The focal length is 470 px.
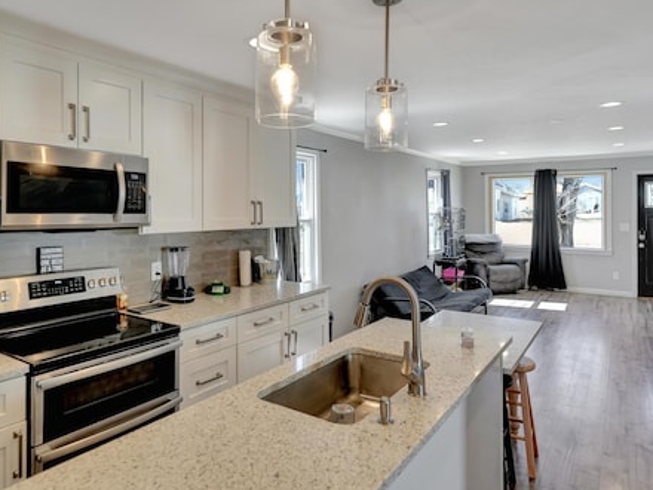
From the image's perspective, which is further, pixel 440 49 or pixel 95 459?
pixel 440 49

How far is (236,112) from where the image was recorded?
10.5ft

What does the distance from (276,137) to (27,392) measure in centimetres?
241

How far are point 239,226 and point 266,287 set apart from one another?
22.1 inches

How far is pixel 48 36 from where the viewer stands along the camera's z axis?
2099mm

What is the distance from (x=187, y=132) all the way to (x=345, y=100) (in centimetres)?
138

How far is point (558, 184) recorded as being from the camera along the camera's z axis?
847 centimetres

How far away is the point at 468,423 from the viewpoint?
71.8 inches

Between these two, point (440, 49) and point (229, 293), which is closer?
point (440, 49)

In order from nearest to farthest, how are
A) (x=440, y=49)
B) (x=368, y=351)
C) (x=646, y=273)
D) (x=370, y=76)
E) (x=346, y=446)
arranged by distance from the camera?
(x=346, y=446), (x=368, y=351), (x=440, y=49), (x=370, y=76), (x=646, y=273)

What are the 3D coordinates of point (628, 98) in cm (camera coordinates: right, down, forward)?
(242, -118, 383)

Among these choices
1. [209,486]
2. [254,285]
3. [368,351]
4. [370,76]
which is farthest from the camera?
[254,285]

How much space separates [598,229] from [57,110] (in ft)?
27.8

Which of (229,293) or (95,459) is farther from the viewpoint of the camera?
(229,293)

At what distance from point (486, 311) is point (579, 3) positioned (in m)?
4.57

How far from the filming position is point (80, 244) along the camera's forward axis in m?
2.54

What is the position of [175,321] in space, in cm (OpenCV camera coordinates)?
(-80, 40, 245)

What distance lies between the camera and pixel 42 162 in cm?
209

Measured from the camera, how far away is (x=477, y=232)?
30.4 ft

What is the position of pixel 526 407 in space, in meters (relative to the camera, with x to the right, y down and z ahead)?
(1.13, 0.92, 2.77)

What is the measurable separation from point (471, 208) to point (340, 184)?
4.94 metres

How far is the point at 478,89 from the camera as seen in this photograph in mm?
3451

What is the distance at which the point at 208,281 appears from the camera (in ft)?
11.0
